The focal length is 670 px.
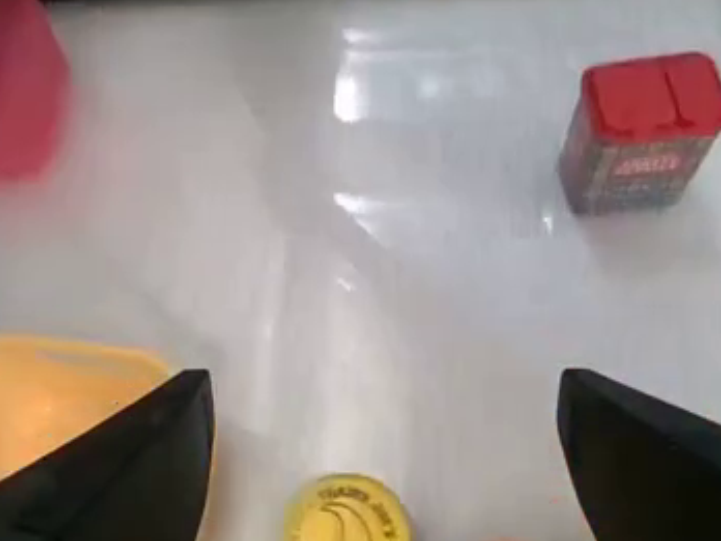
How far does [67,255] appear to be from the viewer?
0.44 m

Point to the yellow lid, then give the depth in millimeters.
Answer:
[349,537], 260 millimeters

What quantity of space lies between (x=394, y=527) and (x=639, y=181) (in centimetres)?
23.3

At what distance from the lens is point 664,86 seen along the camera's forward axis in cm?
34.1

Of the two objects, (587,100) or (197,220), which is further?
(197,220)

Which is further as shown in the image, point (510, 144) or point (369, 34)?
point (369, 34)

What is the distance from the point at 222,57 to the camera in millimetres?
501

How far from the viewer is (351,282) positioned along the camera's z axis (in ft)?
1.34

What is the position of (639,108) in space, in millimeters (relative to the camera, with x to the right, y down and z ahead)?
(137, -79, 338)

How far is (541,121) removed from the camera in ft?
1.45

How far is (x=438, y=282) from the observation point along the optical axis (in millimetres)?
403

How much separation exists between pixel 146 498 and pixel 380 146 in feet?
1.28

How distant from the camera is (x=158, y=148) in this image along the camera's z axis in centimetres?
47.2

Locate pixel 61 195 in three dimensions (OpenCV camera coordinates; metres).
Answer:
(-0.212, -0.053, 0.465)

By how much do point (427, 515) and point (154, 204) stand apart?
0.875 ft

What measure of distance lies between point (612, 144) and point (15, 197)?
0.39 meters

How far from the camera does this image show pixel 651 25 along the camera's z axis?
1.523 feet

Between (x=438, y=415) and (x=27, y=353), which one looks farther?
(x=438, y=415)
